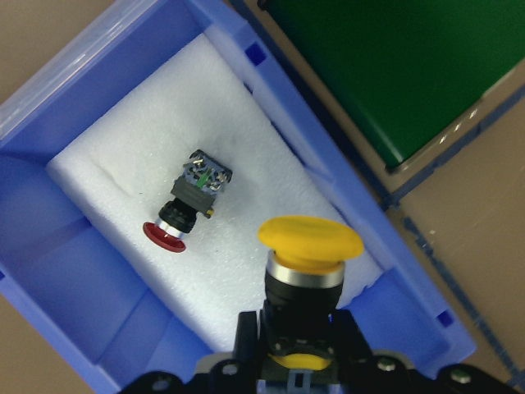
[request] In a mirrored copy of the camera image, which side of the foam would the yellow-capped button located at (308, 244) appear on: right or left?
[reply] Left.
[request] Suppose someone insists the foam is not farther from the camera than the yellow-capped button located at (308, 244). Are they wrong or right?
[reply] Wrong.
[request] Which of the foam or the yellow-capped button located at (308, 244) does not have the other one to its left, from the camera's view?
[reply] The foam.
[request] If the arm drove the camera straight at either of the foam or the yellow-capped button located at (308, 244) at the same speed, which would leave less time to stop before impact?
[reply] The yellow-capped button.
